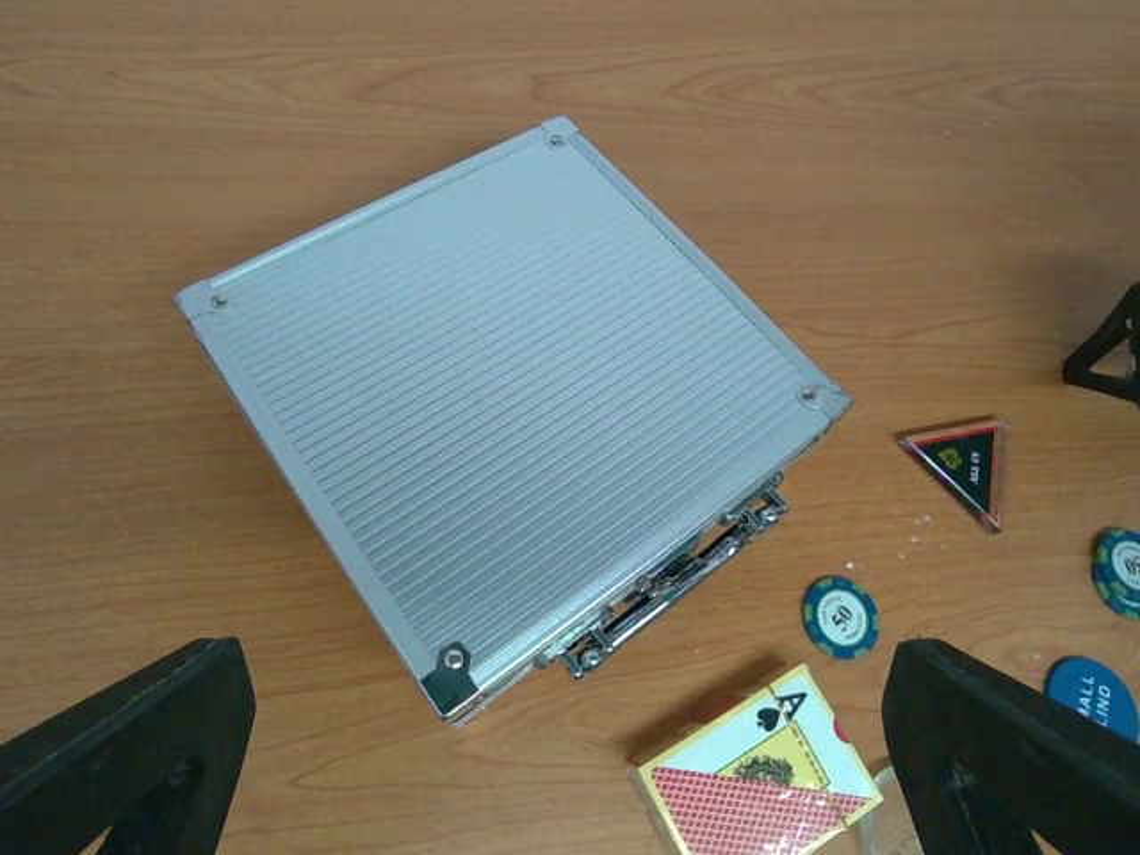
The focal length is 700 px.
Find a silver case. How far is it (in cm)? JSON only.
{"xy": [508, 401], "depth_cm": 27.4}
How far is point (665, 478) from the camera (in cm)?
26.7
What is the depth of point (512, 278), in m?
0.30
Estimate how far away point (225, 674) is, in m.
0.09
